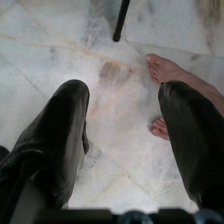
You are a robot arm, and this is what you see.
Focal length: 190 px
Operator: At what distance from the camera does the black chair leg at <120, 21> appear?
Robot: 56.0 cm
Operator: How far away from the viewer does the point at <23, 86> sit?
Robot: 63.7 cm
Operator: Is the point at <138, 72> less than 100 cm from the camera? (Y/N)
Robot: Y
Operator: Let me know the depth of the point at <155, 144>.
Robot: 67.1 cm
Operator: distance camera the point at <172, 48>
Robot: 66.6 cm
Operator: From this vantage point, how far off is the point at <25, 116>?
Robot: 64.3 cm
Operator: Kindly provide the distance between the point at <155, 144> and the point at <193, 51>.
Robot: 37.3 cm
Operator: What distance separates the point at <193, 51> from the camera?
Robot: 68.1 cm
